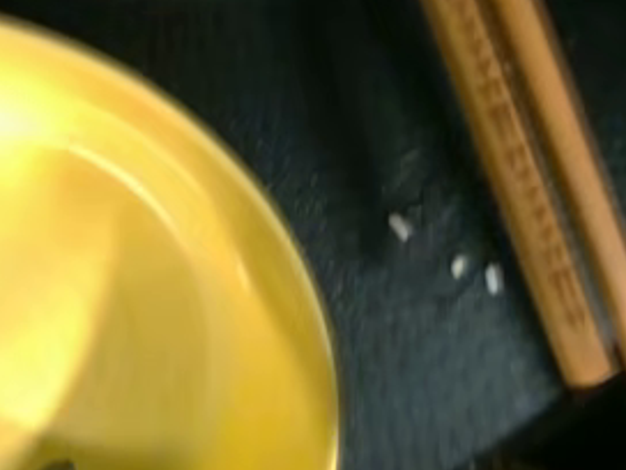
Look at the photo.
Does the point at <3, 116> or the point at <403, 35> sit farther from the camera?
The point at <403, 35>.
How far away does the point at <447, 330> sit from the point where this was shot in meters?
0.164 m.
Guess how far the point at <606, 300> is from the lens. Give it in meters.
0.138 m.
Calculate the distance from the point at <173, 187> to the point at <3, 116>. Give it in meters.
0.032 m.
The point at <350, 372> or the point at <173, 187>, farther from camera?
The point at <350, 372>.
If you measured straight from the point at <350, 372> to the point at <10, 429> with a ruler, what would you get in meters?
0.071 m.
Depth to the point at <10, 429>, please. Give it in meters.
0.147 m.
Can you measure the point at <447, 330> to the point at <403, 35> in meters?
0.063 m.
